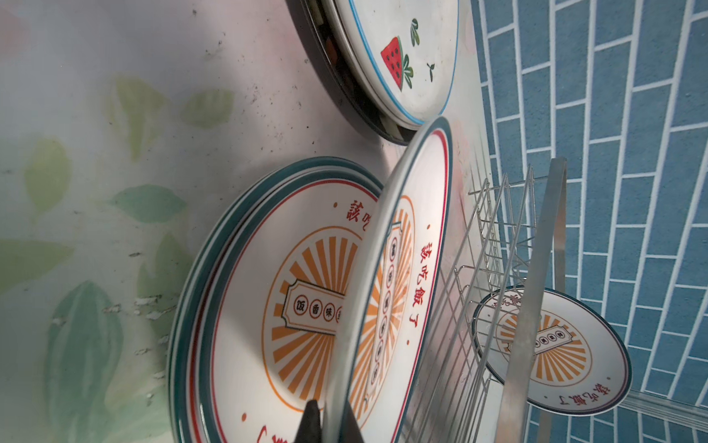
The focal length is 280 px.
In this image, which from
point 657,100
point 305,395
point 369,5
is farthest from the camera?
point 657,100

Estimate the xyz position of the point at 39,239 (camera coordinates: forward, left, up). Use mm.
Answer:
(86, 110, -5)

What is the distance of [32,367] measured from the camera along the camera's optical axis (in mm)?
82

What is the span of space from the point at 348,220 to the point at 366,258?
107 mm

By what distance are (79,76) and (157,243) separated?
63 mm

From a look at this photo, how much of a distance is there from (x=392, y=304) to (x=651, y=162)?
0.54 m

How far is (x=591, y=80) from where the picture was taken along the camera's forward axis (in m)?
0.46

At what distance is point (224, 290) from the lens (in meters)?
0.11

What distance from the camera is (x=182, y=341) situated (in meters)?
0.10

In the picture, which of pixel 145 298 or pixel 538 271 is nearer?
pixel 145 298

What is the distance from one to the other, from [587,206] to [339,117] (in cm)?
54.5

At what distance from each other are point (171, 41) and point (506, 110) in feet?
1.77

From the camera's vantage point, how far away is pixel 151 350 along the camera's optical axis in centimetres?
11.1

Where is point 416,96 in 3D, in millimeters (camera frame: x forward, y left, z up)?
(249, -50, 94)

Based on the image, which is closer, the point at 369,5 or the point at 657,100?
the point at 369,5

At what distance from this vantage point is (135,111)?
0.11 meters

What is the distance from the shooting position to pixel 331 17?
164 millimetres

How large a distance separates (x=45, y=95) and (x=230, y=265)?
8.3 centimetres

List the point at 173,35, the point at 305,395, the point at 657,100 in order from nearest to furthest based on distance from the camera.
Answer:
the point at 173,35, the point at 305,395, the point at 657,100

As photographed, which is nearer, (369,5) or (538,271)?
(369,5)

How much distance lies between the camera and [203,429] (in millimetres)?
99

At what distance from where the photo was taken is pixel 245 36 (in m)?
0.15

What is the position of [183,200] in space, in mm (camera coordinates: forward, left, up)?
(125, 81, 9)
